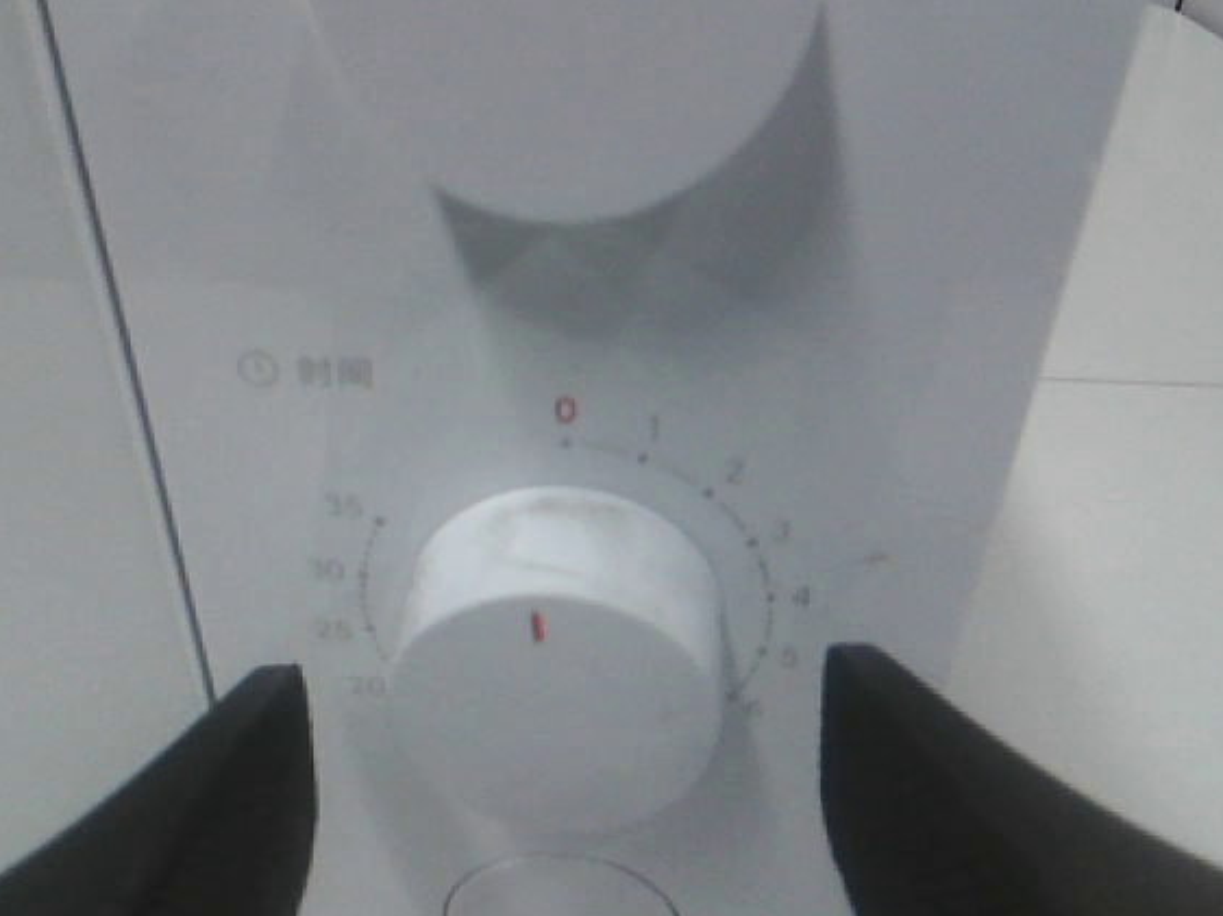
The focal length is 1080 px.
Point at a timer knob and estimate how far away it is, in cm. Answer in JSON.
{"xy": [558, 682], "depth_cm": 11.0}
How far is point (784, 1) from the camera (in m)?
0.07
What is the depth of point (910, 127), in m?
0.09
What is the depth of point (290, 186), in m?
0.10
